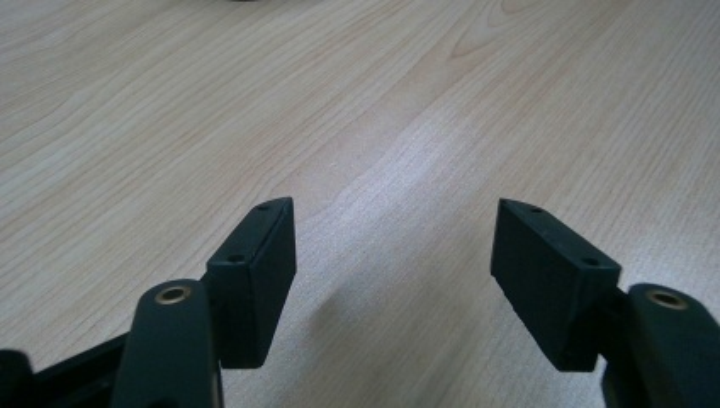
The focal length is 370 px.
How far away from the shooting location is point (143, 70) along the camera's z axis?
7.38 inches

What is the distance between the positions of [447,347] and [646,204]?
9.0 cm

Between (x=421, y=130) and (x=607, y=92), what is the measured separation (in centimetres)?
8.4

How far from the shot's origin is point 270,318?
80 millimetres

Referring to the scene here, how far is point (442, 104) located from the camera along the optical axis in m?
0.162

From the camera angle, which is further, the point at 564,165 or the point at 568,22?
the point at 568,22

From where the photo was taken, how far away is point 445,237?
12.9 centimetres

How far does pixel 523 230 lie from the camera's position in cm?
8.3

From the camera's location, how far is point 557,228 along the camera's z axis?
8.0cm

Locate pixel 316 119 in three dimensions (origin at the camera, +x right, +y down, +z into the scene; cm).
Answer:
(-1.9, -3.7, 16.2)

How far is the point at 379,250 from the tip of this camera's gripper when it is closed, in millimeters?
17

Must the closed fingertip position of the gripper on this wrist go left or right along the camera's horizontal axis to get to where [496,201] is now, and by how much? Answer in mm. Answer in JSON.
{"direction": "right", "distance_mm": 41}

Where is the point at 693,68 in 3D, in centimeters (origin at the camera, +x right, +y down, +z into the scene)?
(14.9, -6.0, 16.4)

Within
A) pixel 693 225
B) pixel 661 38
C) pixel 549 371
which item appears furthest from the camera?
pixel 661 38

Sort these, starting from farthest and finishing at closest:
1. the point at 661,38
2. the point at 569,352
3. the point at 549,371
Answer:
the point at 661,38 → the point at 549,371 → the point at 569,352

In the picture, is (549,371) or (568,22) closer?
(549,371)

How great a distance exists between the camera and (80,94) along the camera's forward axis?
180 mm

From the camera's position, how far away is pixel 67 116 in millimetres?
172

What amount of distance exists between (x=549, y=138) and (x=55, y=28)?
0.271 meters

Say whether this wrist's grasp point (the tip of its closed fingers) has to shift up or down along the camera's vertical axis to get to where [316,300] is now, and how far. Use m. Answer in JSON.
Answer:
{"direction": "down", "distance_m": 0.024}

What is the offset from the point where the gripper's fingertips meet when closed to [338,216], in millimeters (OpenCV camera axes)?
(-17, -3, 22)

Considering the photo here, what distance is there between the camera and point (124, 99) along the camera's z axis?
17.6cm

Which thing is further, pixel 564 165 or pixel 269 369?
pixel 564 165

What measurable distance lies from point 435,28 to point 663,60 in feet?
0.346

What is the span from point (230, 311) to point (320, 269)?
5.7 centimetres

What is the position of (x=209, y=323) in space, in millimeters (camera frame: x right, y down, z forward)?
(-24, 19, 59)

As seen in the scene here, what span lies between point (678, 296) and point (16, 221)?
0.205 meters
